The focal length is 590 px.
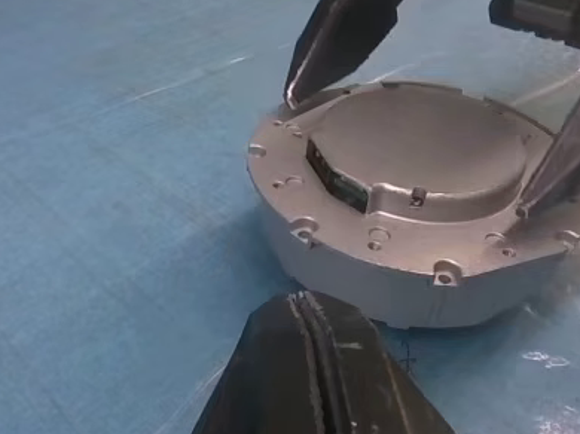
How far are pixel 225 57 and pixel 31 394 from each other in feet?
0.71

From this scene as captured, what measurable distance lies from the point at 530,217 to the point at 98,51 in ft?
0.84

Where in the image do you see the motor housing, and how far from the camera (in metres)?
(409, 256), 0.148 metres

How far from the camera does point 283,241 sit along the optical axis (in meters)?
0.16

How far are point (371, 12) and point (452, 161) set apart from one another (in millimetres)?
58

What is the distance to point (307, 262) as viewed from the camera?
157 mm

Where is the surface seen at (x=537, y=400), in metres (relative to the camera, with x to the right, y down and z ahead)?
(0.068, 0.051, 0.164)

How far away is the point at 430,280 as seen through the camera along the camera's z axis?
145mm

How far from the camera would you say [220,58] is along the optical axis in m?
0.32

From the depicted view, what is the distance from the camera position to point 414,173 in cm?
16.3

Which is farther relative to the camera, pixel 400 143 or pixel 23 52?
pixel 23 52

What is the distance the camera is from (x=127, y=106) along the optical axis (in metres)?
0.27

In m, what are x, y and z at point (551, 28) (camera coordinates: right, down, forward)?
(0.078, -0.056, 0.186)

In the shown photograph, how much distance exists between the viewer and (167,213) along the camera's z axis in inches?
8.39

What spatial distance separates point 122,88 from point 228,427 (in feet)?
0.82

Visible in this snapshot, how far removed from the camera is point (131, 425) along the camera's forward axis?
0.15 metres

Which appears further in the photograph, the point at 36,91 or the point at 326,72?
the point at 36,91

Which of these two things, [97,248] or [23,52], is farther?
[23,52]
